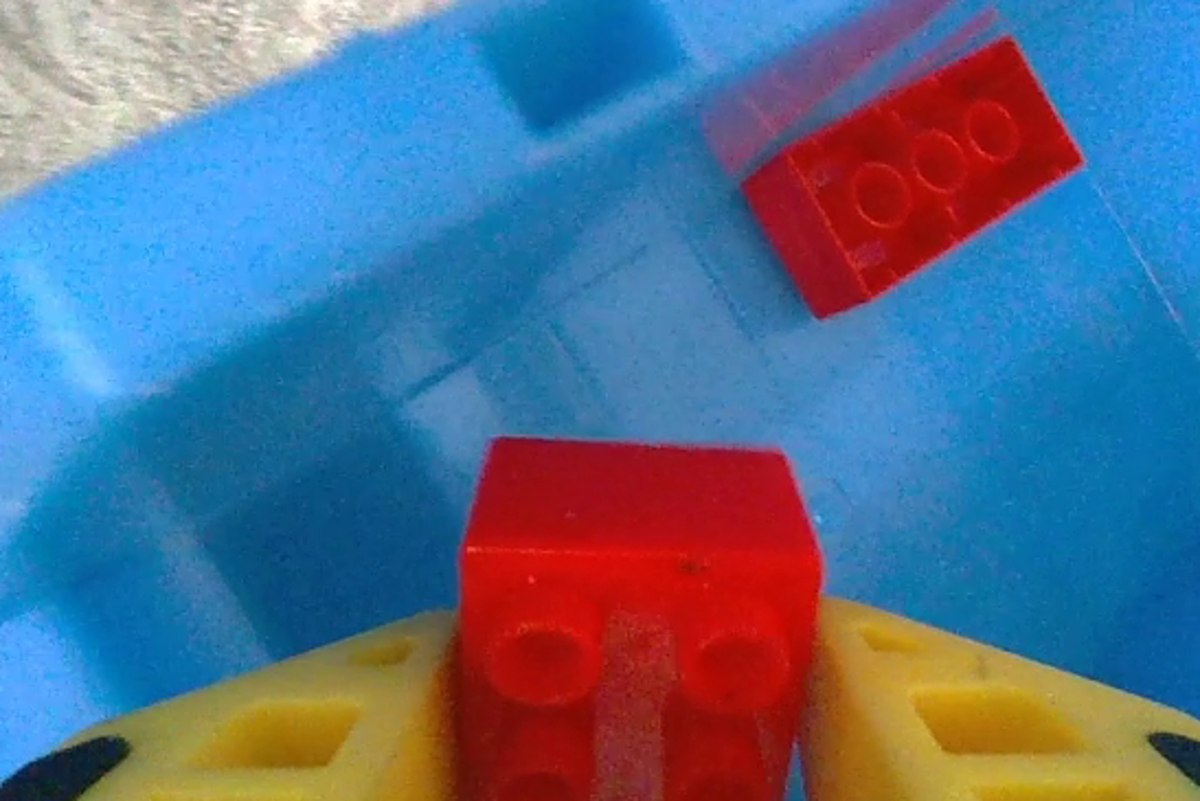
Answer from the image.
Edge to edge, how wide is the small red plastic brick at [876, 194]? -> 3.1 cm
The small red plastic brick at [876, 194] — depth? -> 16.3 cm
